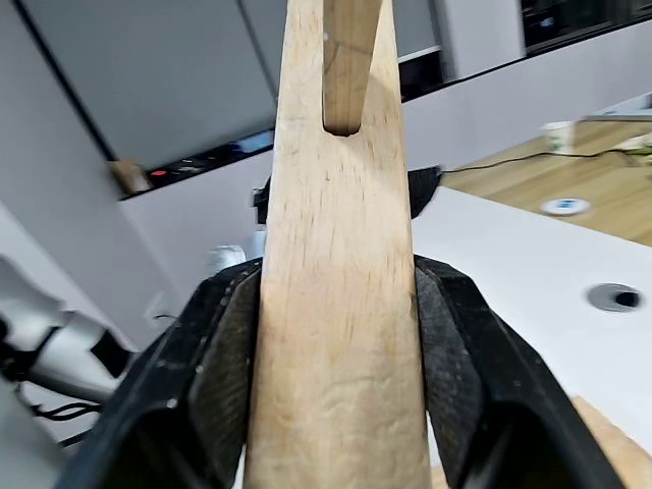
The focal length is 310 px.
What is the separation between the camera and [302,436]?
0.228 ft

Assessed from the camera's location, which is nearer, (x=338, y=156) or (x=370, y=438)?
(x=370, y=438)

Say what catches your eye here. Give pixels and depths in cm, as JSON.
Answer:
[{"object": "crossbar", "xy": [351, 51], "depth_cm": 7.6}, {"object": "leg", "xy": [337, 204], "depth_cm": 9.2}]

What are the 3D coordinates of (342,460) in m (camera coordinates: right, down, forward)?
(0.002, 0.045, 0.068)

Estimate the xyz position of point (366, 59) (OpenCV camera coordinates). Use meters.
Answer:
(0.009, -0.049, 0.078)

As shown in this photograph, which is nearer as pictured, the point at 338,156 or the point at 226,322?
the point at 226,322

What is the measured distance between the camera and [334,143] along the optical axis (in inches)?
3.93

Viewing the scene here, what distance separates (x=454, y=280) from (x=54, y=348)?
0.401 metres

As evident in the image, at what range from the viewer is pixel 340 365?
7.5 cm

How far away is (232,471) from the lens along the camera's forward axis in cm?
6.4

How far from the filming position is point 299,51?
0.376 ft

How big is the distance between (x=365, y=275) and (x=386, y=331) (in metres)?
0.016

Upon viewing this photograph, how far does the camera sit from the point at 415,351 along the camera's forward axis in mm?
77

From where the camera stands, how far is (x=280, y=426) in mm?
70

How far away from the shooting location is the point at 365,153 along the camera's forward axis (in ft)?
0.324

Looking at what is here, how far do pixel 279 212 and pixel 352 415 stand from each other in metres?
0.057

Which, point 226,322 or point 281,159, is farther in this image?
point 281,159

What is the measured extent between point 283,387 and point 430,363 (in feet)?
0.114
